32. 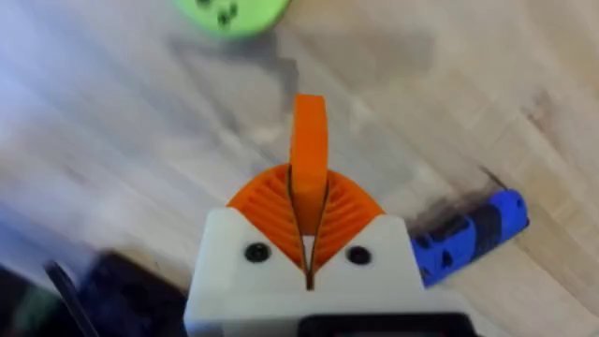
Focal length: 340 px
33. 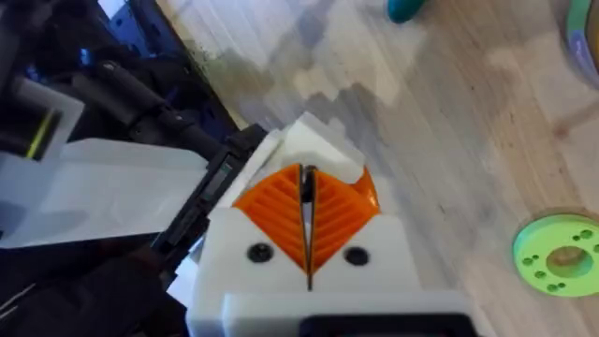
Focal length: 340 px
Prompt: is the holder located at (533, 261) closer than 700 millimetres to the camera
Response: yes

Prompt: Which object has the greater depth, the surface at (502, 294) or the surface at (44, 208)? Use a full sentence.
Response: Checking the surface at (502, 294) against the surface at (44, 208), the farther from the camera turns out to be the surface at (502, 294).

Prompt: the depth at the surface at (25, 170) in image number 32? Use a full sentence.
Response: Looking through the camera, the surface at (25, 170) in image number 32 is about 280 millimetres away.

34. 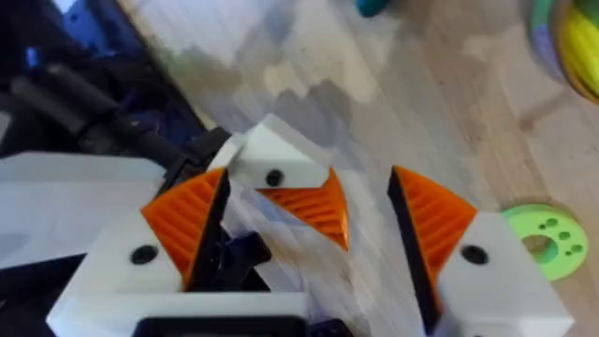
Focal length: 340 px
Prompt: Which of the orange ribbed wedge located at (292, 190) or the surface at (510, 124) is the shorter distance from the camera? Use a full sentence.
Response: The orange ribbed wedge located at (292, 190) and the surface at (510, 124) differ in depth, and the closer of them is the orange ribbed wedge located at (292, 190).

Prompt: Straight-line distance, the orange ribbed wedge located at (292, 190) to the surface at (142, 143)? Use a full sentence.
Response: Measured in 3D, the distance from the orange ribbed wedge located at (292, 190) to the surface at (142, 143) is 100 millimetres.

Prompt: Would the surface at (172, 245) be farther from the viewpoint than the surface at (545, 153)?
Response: no

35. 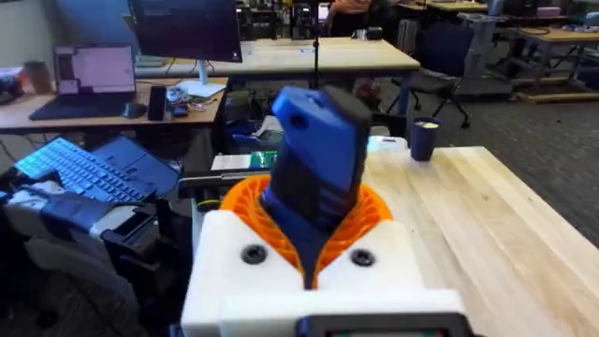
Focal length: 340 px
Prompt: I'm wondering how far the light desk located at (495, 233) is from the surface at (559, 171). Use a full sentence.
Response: Taking depth into account, the surface at (559, 171) and the light desk located at (495, 233) are 2448 millimetres apart.

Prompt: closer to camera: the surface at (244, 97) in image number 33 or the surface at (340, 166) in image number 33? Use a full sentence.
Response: Comparing how far the surface at (244, 97) in image number 33 and the surface at (340, 166) in image number 33 are from the camera, the nearer is the surface at (340, 166) in image number 33.

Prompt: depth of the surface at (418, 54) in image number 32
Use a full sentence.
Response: The distance between the lens and the surface at (418, 54) in image number 32 is 286 millimetres.

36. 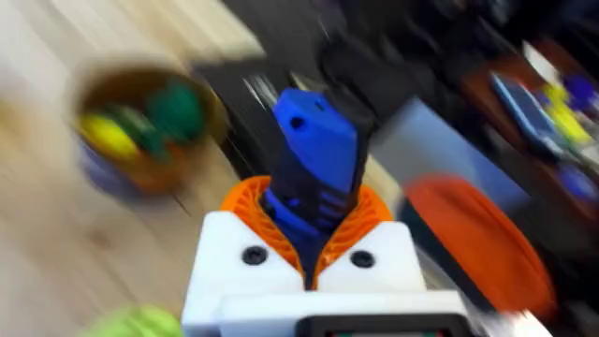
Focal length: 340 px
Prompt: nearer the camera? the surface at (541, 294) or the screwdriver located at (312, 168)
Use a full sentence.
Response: Comparing how far the surface at (541, 294) and the screwdriver located at (312, 168) are from the camera, the nearer is the screwdriver located at (312, 168).

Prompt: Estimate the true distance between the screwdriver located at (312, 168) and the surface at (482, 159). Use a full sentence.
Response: Between the screwdriver located at (312, 168) and the surface at (482, 159), the distance is 1463 millimetres.

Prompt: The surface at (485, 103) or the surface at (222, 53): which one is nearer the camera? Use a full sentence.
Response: Between the surface at (485, 103) and the surface at (222, 53), the one more in the foreground is the surface at (222, 53).

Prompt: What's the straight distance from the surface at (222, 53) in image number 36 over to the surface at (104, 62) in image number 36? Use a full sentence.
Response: The distance from the surface at (222, 53) in image number 36 to the surface at (104, 62) in image number 36 is 182 millimetres.

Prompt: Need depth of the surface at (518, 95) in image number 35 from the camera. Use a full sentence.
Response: The camera sees the surface at (518, 95) in image number 35 at a depth of 3875 millimetres.

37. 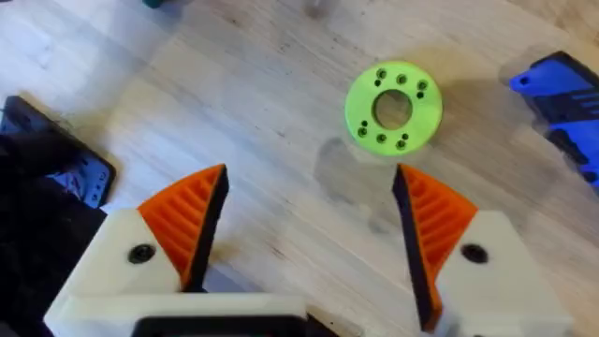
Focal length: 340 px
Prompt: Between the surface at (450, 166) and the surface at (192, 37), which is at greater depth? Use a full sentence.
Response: Between the surface at (192, 37) and the surface at (450, 166), the one that lies farther from the camera is the surface at (192, 37).

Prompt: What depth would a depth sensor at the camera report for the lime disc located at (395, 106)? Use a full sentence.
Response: The lime disc located at (395, 106) is at a depth of 336 millimetres.

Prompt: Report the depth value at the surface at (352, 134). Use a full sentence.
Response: Measured from the camera, the surface at (352, 134) is 338 millimetres away.

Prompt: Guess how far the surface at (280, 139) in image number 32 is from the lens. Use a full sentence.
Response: Along the camera's viewing axis, the surface at (280, 139) in image number 32 is 298 millimetres out.

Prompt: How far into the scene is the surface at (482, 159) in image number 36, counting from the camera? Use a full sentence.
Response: In camera coordinates, the surface at (482, 159) in image number 36 has a depth of 1410 millimetres.

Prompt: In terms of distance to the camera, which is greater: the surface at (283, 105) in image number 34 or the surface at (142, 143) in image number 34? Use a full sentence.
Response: Of the surface at (283, 105) in image number 34 and the surface at (142, 143) in image number 34, the one with the larger depth is the surface at (283, 105) in image number 34.

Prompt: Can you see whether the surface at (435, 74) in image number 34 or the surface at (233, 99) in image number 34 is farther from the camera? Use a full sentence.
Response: Of the surface at (435, 74) in image number 34 and the surface at (233, 99) in image number 34, the more remote from the camera is the surface at (233, 99) in image number 34.

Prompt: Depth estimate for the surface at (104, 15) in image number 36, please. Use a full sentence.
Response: The distance from the camera to the surface at (104, 15) in image number 36 comes out to 506 millimetres.

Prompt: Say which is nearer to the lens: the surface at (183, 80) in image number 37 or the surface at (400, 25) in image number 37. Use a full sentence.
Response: Weighing the surface at (183, 80) in image number 37 against the surface at (400, 25) in image number 37 for camera distance, the nearer is the surface at (400, 25) in image number 37.

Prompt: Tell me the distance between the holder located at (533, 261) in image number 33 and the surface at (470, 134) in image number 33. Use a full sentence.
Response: The distance of the holder located at (533, 261) in image number 33 from the surface at (470, 134) in image number 33 is about 146 millimetres.

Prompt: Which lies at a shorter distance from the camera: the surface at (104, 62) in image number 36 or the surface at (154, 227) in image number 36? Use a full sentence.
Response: Comparing the surface at (104, 62) in image number 36 with the surface at (154, 227) in image number 36, the nearer to the camera is the surface at (154, 227) in image number 36.

